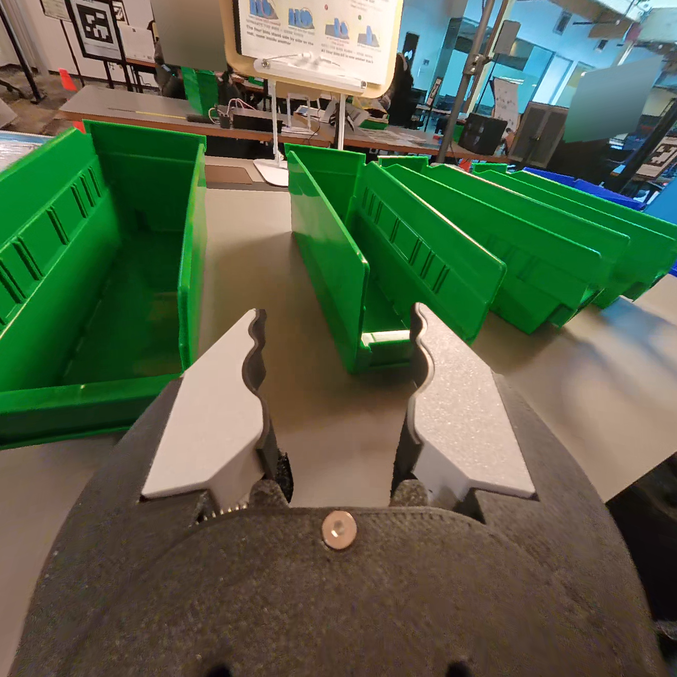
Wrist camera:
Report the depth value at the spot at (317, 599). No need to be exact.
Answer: about 4 centimeters
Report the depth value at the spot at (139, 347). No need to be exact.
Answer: about 22 centimeters
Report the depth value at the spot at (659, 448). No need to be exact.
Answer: about 23 centimeters
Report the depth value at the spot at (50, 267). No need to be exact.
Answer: about 19 centimeters
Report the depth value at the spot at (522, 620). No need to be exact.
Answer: about 4 centimeters
